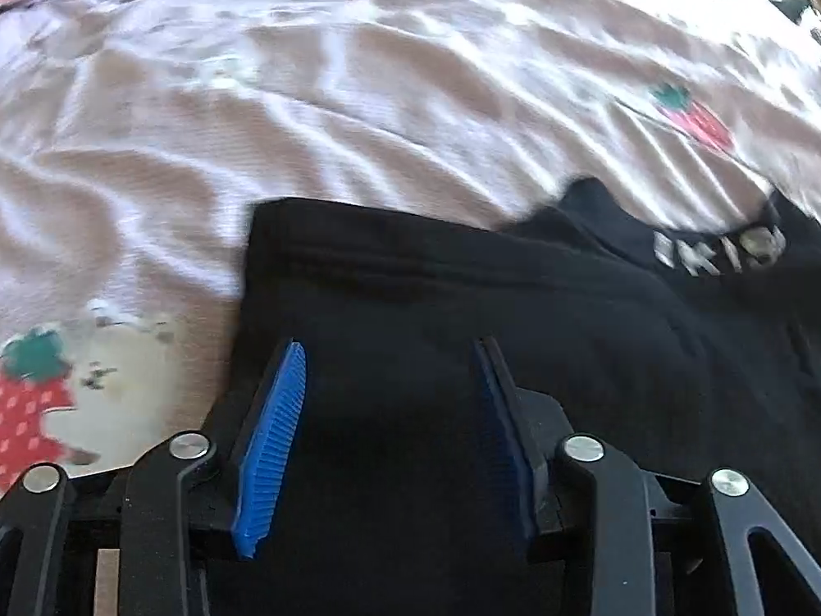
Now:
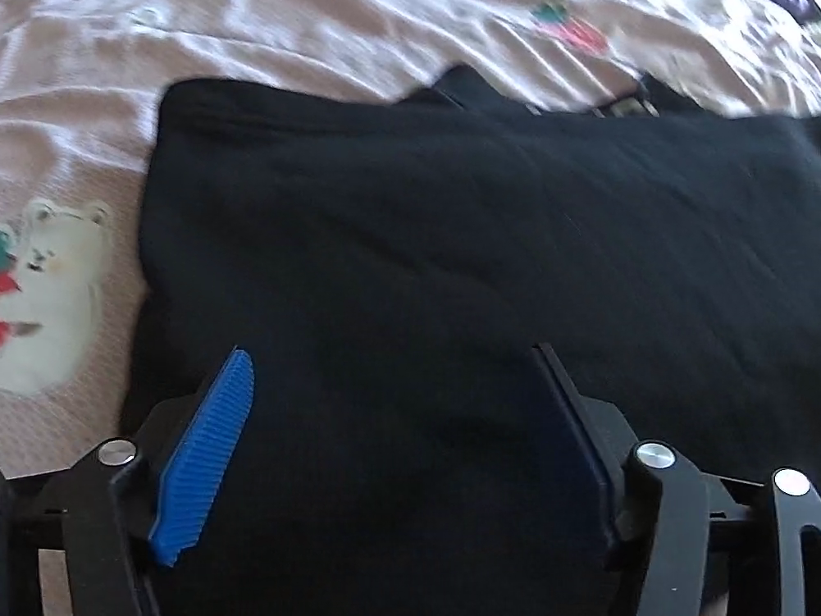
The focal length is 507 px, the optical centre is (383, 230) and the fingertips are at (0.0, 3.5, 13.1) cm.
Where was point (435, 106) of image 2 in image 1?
[558, 230]
